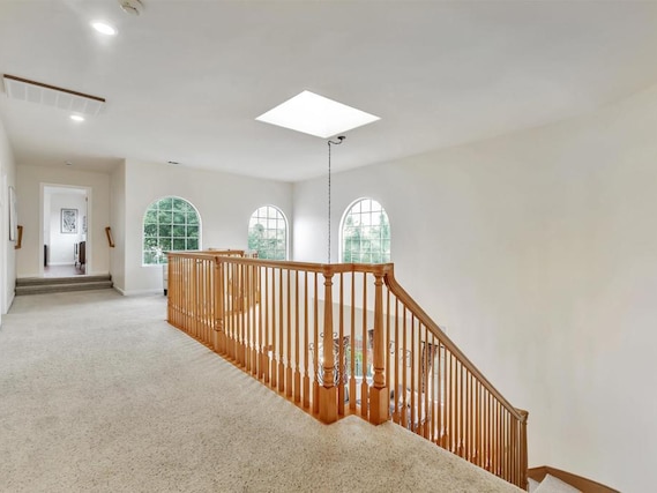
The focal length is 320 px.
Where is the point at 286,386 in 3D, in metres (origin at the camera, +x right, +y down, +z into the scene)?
(-0.29, 0.97, 2.22)

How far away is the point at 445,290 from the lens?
5.16 meters

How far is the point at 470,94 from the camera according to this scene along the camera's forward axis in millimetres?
3194

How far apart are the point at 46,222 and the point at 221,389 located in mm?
11021

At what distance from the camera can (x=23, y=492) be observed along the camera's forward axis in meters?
1.31

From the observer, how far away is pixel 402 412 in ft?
6.92

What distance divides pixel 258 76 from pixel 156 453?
2.84 meters

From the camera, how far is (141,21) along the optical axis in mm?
2112

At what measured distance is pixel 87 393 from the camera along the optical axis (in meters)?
2.18

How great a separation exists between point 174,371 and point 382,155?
4502 millimetres

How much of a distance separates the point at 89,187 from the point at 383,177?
21.0 ft

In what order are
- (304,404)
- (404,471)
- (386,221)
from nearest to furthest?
(404,471), (304,404), (386,221)

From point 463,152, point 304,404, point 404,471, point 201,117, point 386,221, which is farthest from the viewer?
point 386,221

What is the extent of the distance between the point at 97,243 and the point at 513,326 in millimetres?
8265

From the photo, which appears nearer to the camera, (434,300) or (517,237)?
(517,237)

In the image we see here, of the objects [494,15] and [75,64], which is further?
[75,64]

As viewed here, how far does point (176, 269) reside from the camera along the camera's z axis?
3.88 m

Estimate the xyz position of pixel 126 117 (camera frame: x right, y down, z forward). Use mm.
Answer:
(-2429, -1554, 3801)

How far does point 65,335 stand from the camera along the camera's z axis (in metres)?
3.46

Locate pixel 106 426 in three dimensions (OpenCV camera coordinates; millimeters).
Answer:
(-1261, 1023, 1796)

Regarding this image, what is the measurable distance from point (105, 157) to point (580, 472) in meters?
8.32

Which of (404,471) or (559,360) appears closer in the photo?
(404,471)

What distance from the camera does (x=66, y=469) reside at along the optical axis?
1.46 metres
